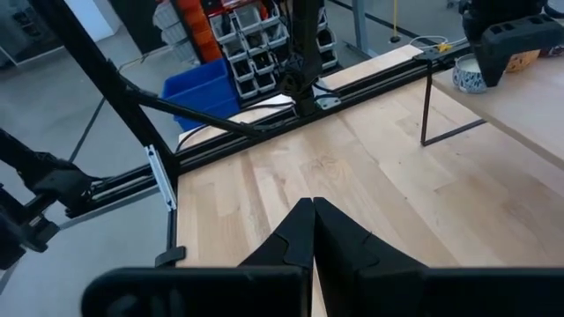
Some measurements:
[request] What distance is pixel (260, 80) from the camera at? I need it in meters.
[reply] 2.32
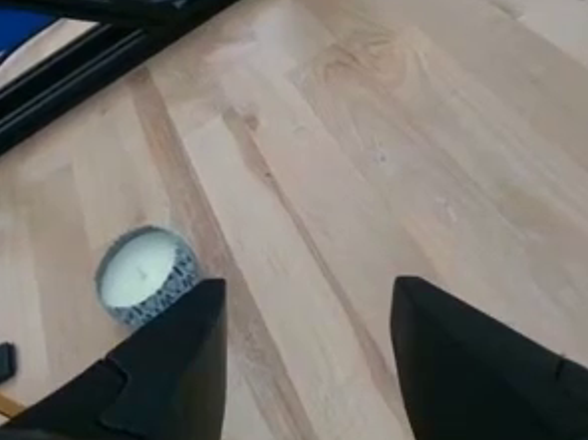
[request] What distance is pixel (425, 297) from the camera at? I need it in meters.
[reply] 0.10
